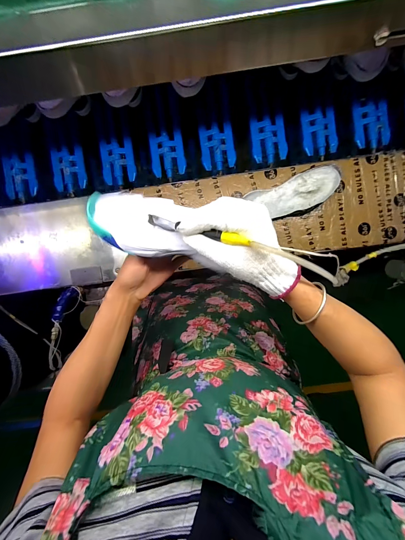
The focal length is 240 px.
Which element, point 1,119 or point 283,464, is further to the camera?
point 1,119

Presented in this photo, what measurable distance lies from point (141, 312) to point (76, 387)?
1.167ft

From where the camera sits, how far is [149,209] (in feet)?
1.163

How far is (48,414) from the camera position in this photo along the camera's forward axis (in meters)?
0.349

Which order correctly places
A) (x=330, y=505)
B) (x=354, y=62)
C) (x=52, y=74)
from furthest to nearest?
1. (x=52, y=74)
2. (x=354, y=62)
3. (x=330, y=505)

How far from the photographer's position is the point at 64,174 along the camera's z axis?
674 mm

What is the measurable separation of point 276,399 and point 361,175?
0.646 m

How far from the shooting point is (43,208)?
25.69 inches

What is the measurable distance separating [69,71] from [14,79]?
0.477 feet

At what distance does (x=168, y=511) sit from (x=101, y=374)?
235 millimetres

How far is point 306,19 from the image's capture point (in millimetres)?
562

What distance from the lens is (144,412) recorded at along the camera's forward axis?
0.756ft

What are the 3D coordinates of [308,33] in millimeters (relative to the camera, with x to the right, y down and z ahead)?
(255, -568, 578)

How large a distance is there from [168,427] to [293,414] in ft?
0.378

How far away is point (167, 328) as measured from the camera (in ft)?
1.591

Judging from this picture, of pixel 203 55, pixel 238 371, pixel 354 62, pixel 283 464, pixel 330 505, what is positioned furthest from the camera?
pixel 203 55

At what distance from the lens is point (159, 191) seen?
0.641 m

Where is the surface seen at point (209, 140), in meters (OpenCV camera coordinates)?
(0.021, -0.358, 0.665)

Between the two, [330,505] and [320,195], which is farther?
[320,195]

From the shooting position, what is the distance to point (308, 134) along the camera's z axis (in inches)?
25.95

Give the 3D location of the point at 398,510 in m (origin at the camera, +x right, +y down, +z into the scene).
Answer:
(0.121, 0.149, 0.148)

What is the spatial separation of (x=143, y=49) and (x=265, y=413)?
79.9cm
